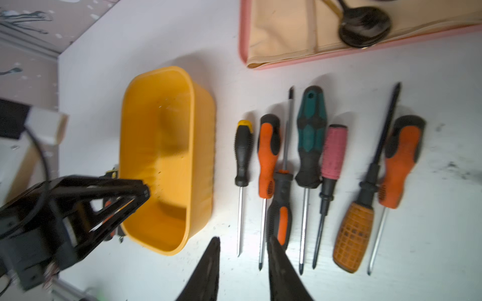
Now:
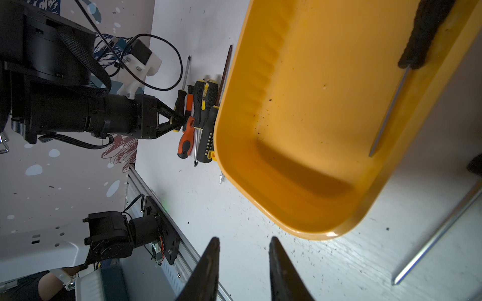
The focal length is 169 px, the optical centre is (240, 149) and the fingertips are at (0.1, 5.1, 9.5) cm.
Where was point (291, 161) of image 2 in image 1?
[180, 208]
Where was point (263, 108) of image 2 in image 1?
[157, 179]
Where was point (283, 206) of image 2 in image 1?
[170, 240]
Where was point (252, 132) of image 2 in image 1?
[154, 197]
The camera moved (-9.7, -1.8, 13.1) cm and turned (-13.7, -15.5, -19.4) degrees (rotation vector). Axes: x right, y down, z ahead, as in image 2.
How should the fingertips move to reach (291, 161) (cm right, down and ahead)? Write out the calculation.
Match in image 1: (180, 208)
Lens distortion: small
Without the rotation = (180, 208) rotated by (13.7, 15.5, 19.4) degrees = (221, 150)
Disparity in x = 221 - 291 = -70 px
Pixels from centre = 221 - 240 = -19 px
Depth = (focal length * move right - pixels from centre * move ahead) / disparity = (169 * (-9.7) - (-19) * 13.1) / (-70) = (-1639.3 - (-248.9)) / (-70) = -1390.4 / (-70) = 19.9 cm
Right of the camera = (x - centre x) * depth / focal length = (291 - 240) * 19.9 / 169 = 6.0 cm
Down from the camera = (y - centre y) * depth / focal length = (161 - 149) * 19.9 / 169 = 1.4 cm
From the fingertips = (right, down, depth) - fingertips = (6.0, 1.4, 19.9) - (0.1, 5.1, 9.5) = (5.9, -3.7, 10.4) cm
Would the fingertips close on that exact spot? no
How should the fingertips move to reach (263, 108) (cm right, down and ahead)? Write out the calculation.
Match in image 1: (157, 179)
Lens distortion: small
Without the rotation = (157, 179) rotated by (13.7, 15.5, 19.4) degrees = (209, 119)
Disparity in x = 209 - 263 = -54 px
Pixels from centre = 209 - 240 = -31 px
Depth = (focal length * move right - pixels from centre * move ahead) / disparity = (169 * (-9.7) - (-31) * 13.1) / (-54) = (-1639.3 - (-406.1)) / (-54) = -1233.2 / (-54) = 22.8 cm
Right of the camera ~ 3.1 cm
Down from the camera ~ -5.1 cm
From the fingertips = (right, down, depth) - fingertips = (3.1, -5.1, 22.8) - (0.1, 5.1, 9.5) = (3.0, -10.2, 13.3) cm
Would the fingertips close on that exact spot? no
